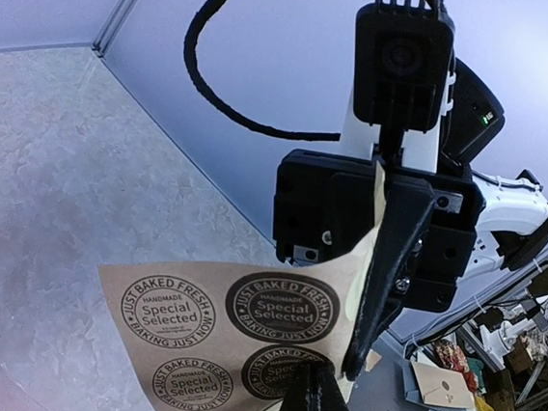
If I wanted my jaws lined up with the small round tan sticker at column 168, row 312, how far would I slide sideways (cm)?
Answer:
3.6cm to the left
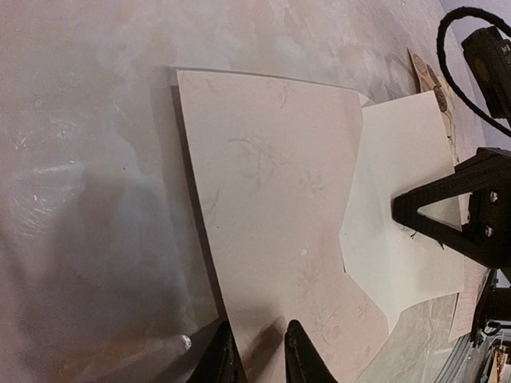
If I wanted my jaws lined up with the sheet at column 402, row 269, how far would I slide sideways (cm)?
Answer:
9.7cm to the right
